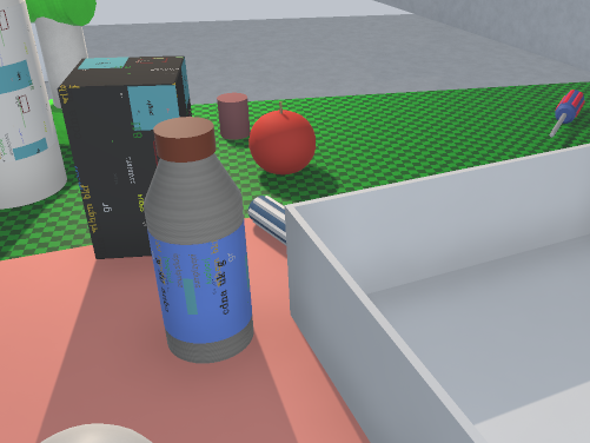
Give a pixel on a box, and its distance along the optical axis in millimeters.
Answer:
(120,140), 446 millimeters

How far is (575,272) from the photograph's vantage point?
44.3 cm

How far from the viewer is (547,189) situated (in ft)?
1.47

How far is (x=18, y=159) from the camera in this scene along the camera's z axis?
1.817 feet

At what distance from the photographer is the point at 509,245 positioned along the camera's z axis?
0.46 metres

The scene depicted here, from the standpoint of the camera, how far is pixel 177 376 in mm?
377

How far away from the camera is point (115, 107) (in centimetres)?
43.5

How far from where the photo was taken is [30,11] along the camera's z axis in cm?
62.9

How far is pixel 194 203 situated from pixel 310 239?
0.206 feet

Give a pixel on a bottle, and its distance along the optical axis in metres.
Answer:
(198,245), 0.346 metres

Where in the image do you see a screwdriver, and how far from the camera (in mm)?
(568, 108), 687 mm

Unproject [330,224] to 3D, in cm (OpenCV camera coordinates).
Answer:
(2.2, 0.2, 39.6)

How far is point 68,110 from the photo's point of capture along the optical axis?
435 millimetres

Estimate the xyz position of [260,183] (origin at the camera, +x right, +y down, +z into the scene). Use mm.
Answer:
(-30, -34, 594)
